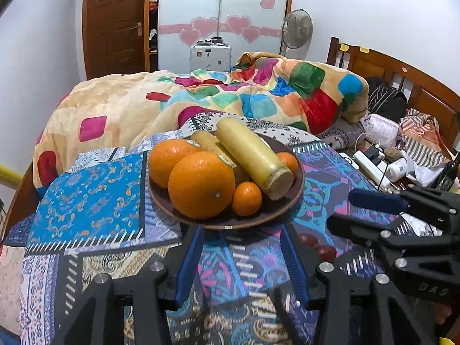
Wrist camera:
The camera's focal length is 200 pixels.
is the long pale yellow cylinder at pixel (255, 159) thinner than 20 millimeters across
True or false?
false
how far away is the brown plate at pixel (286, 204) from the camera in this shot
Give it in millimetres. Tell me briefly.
Roughly 195 millimeters from the viewpoint.
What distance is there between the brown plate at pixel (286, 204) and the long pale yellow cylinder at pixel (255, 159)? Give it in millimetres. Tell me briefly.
Close to 56 millimeters.
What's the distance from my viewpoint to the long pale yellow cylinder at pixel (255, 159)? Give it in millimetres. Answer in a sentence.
It's about 190 millimeters away.
